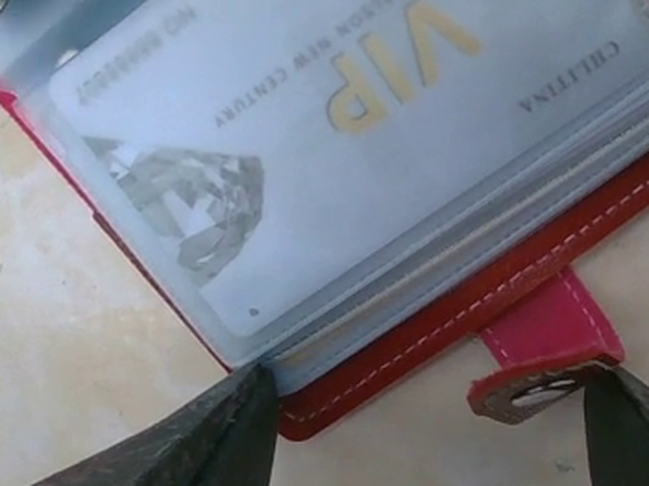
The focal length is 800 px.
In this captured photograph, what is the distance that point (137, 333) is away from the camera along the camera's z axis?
15.9cm

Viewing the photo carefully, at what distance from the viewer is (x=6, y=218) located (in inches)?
6.22

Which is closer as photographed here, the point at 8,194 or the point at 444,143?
the point at 444,143

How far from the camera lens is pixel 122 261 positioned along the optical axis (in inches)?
6.16

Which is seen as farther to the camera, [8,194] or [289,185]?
[8,194]

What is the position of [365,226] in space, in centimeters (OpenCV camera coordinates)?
(0.7, -0.3, 13.5)

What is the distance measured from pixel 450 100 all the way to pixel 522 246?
2.8 centimetres

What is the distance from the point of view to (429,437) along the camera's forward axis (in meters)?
0.15

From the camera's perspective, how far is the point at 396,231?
134mm

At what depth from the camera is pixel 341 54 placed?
13.0 centimetres

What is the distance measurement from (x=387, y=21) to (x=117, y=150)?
49 millimetres

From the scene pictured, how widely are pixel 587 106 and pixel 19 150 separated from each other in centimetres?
10.1

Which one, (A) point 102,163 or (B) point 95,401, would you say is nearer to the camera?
(A) point 102,163

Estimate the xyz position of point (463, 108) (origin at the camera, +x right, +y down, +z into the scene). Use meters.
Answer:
(0.023, -0.022, 0.129)

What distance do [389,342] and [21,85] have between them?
75 mm

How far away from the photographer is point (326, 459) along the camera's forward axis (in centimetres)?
15.9

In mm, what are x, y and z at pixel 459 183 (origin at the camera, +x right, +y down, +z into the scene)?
(23, -10, 131)

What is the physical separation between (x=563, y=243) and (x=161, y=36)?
75mm

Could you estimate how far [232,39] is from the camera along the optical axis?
133 millimetres

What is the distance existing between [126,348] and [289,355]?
3.6cm

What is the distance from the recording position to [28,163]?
0.509ft
